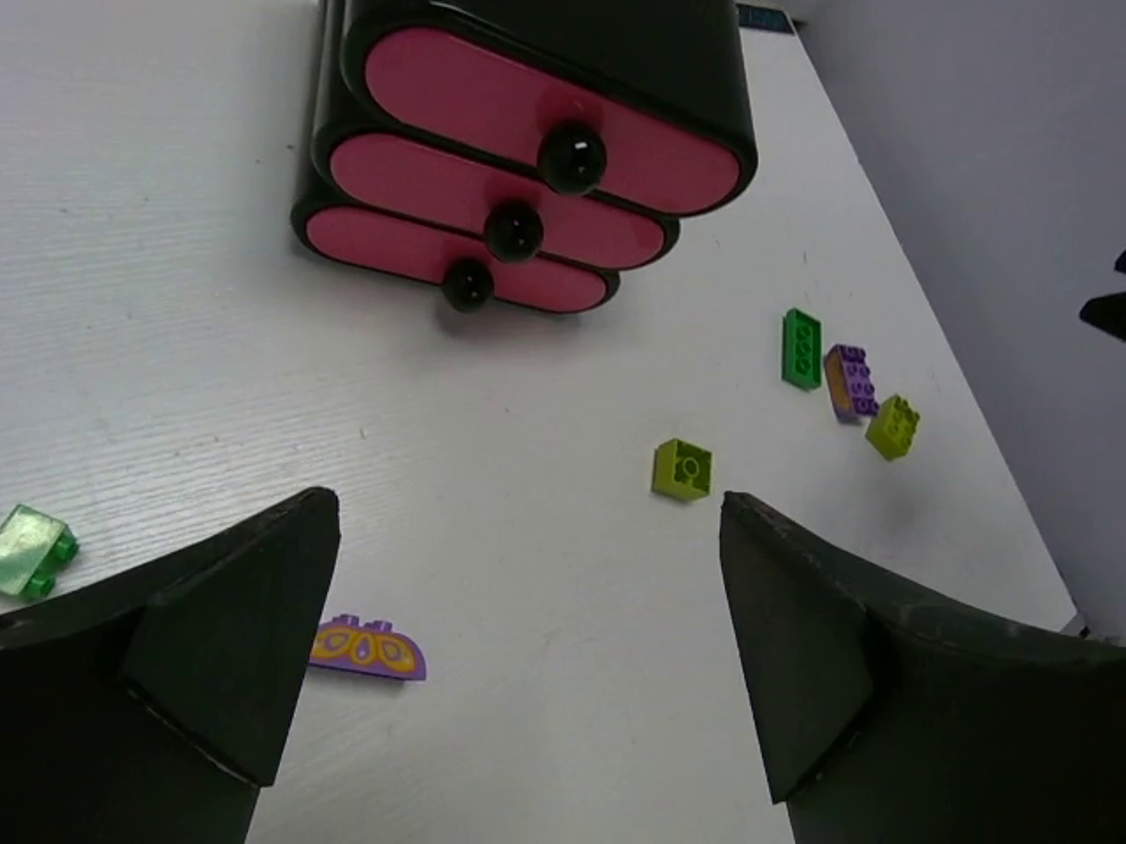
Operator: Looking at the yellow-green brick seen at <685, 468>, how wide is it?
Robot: 4.1 cm
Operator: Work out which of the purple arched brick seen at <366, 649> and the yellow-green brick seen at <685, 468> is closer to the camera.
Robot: the purple arched brick
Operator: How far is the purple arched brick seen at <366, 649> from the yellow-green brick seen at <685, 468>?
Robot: 24.0 cm
